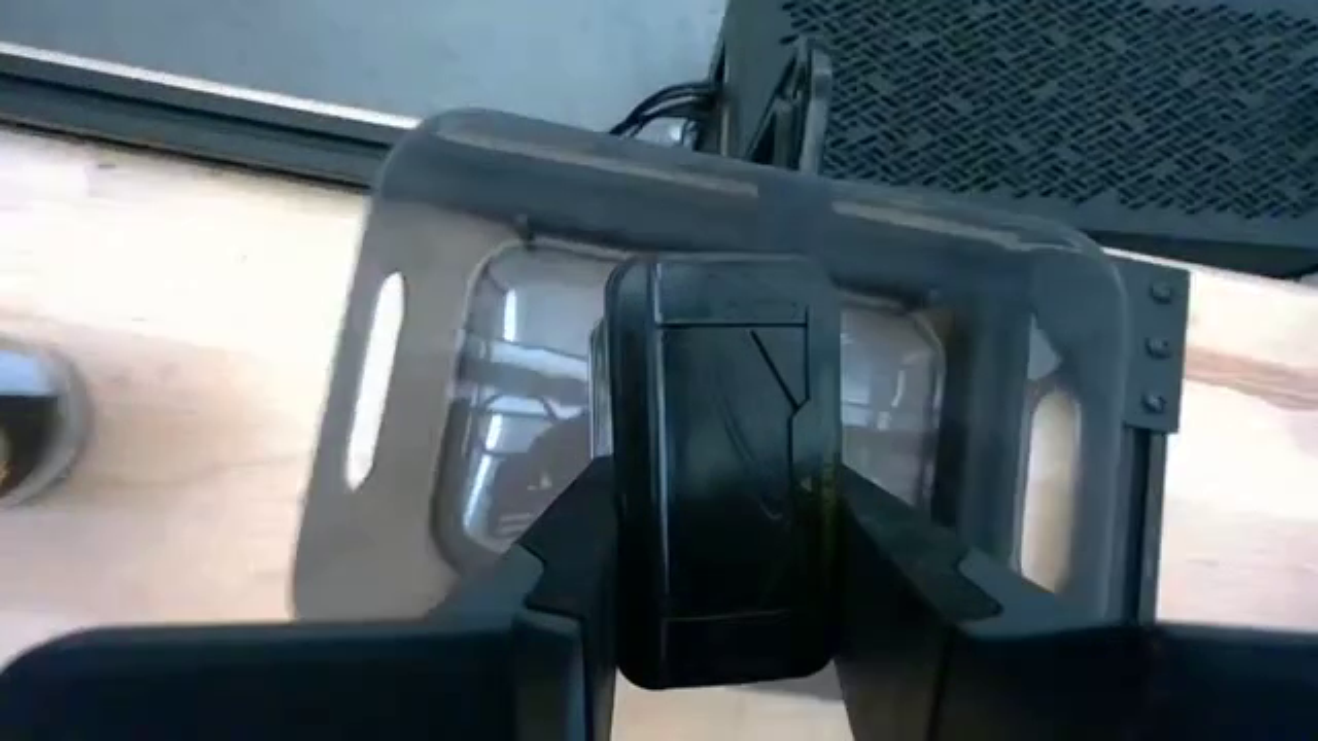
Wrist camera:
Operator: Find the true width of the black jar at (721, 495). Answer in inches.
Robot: 1.2 in.
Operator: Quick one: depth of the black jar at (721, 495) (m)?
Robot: 0.086 m.
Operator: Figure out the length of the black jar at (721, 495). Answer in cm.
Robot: 5.5 cm.
